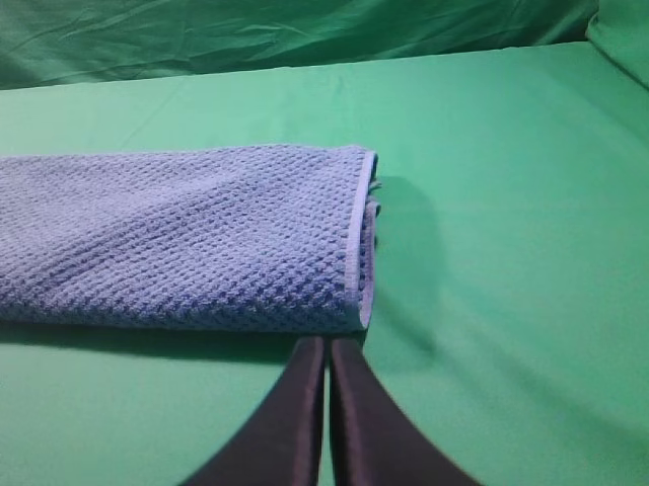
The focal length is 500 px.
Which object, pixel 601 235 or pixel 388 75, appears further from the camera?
pixel 388 75

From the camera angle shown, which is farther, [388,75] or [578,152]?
[388,75]

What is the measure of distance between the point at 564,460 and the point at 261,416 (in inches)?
7.63

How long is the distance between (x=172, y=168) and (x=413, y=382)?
10.49 inches

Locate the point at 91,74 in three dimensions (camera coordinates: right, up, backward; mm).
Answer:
(-357, 243, -781)

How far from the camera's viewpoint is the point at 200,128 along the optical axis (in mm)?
562

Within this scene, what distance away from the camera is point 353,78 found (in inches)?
24.22

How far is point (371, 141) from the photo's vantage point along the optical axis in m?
0.481

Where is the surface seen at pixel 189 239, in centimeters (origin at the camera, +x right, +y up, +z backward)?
(-9.2, -0.6, -34.3)

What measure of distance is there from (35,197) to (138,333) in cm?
18.3

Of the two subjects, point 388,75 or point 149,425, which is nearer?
point 149,425

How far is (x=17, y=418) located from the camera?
11.08 inches

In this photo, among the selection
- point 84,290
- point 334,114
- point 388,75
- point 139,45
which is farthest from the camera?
point 139,45

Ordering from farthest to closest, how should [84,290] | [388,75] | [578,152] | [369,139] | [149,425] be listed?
[388,75]
[369,139]
[578,152]
[84,290]
[149,425]

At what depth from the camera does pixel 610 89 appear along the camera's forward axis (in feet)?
1.626

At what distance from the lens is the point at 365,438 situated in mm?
77

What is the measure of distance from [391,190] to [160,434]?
24.6 centimetres

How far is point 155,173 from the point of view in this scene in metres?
0.418

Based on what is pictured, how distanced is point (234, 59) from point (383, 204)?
44.0cm

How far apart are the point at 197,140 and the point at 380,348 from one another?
0.346m

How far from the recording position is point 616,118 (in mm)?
448

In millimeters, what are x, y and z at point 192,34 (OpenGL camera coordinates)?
(-186, 280, -719)

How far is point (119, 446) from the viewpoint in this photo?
0.259 m
